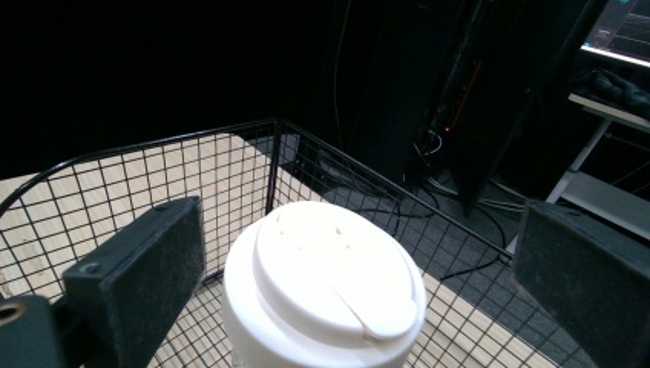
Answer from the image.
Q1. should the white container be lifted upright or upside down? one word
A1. upright

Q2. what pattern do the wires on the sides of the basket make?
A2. a grid of small squares

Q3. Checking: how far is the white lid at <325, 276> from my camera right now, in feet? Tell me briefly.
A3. Seen from the camera, the white lid at <325, 276> lies at a depth of 0.4 feet.

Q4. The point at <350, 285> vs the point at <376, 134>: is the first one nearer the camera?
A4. Yes

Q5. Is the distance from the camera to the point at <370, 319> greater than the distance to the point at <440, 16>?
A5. No

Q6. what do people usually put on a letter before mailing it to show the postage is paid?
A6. a stamp

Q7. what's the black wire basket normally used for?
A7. it's used for holding and carrying things.

